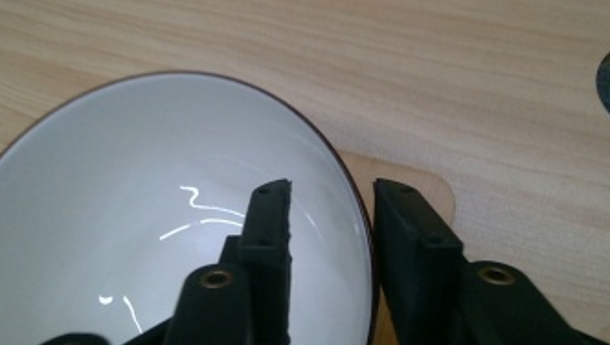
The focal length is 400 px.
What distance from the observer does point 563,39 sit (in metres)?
0.176

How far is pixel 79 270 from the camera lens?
0.449 feet

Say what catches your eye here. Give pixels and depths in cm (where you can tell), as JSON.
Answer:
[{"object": "white bowl", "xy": [94, 241], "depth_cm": 14.1}, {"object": "square wooden coaster", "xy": [423, 189]}]

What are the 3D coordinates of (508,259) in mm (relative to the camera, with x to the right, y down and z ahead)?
(76, 33, 148)

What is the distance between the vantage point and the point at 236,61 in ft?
0.646

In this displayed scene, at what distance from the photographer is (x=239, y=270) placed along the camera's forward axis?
71mm

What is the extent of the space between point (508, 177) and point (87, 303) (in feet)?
0.542

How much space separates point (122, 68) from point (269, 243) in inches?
6.75

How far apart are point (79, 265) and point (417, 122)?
142 mm

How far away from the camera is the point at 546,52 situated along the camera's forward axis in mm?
175

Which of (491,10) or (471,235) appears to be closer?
(471,235)

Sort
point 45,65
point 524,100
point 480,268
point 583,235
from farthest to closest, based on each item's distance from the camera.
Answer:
point 45,65 → point 524,100 → point 583,235 → point 480,268

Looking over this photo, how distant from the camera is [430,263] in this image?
0.073m

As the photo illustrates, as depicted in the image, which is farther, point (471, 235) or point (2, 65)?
point (2, 65)

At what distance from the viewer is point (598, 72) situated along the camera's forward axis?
0.172 meters

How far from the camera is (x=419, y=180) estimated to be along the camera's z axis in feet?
0.522

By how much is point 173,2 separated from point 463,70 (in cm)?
15.3

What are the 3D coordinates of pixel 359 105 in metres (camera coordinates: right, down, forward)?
(0.024, -0.030, 0.179)
